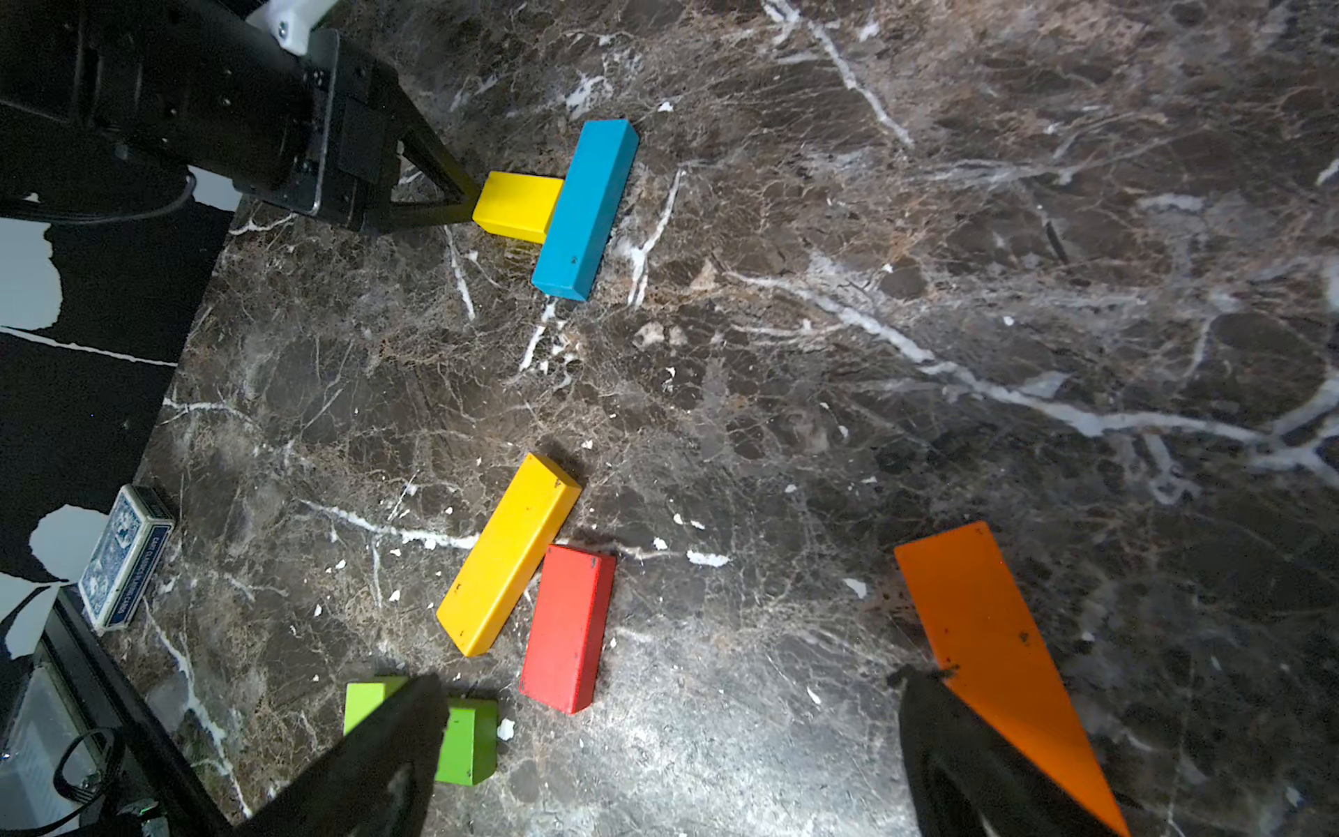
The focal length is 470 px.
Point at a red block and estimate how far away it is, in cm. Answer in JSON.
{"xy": [565, 646], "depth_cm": 20.0}
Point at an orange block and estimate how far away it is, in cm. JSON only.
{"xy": [973, 612], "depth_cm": 14.5}
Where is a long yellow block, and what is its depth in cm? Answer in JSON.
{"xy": [541, 495], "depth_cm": 22.0}
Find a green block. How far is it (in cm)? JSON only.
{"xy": [467, 759], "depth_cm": 20.9}
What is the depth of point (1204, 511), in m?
0.138
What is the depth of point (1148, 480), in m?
0.145
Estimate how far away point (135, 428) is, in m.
0.463
